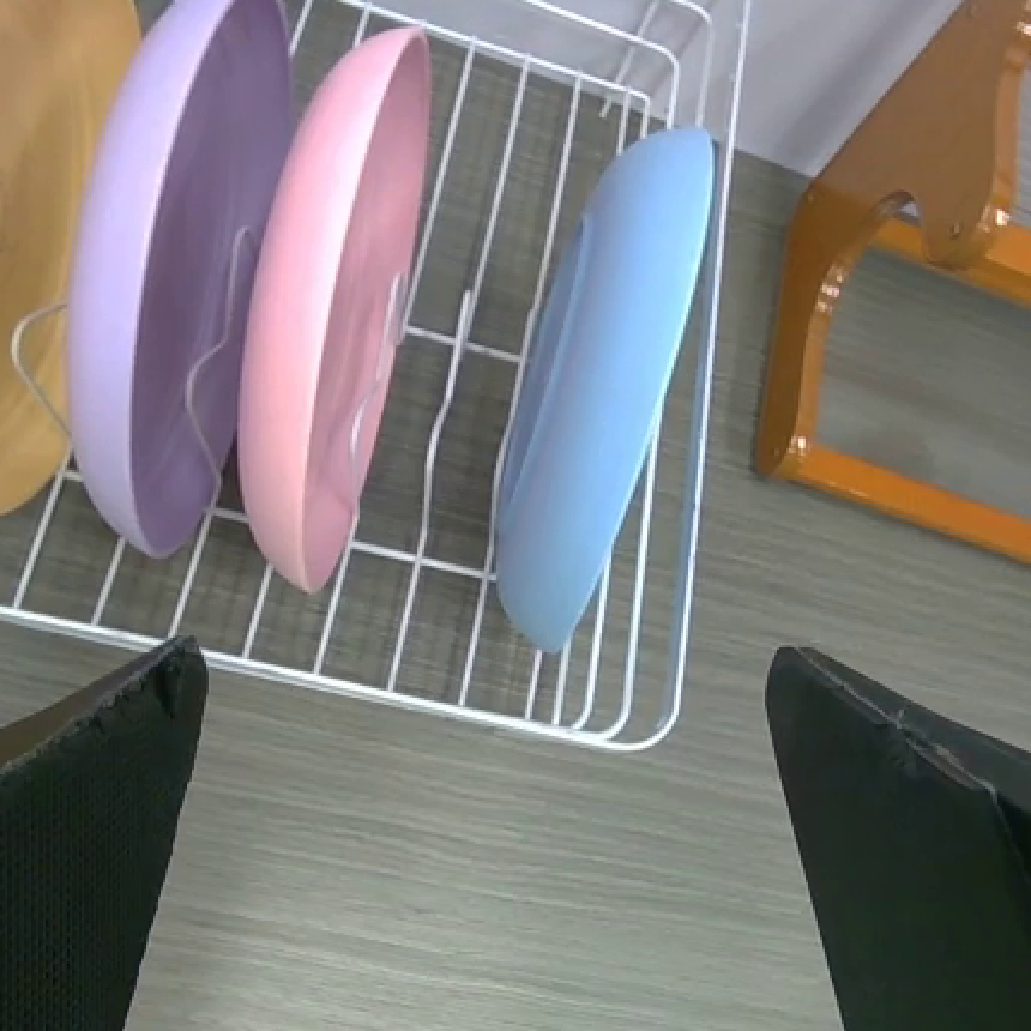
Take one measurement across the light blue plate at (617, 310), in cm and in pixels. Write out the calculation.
True size ≈ 17.0 cm
Edge pixels: (523, 631), (668, 131)
Apparent size = √((668 - 523)² + (631 - 131)²) = 521 px
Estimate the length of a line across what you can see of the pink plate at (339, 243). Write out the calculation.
True size ≈ 16.1 cm
Edge pixels: (289, 579), (366, 42)
Apparent size = √((366 - 289)² + (579 - 42)²) = 542 px
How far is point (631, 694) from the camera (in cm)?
40.0
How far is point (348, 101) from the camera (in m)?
0.261
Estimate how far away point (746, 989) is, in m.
0.409
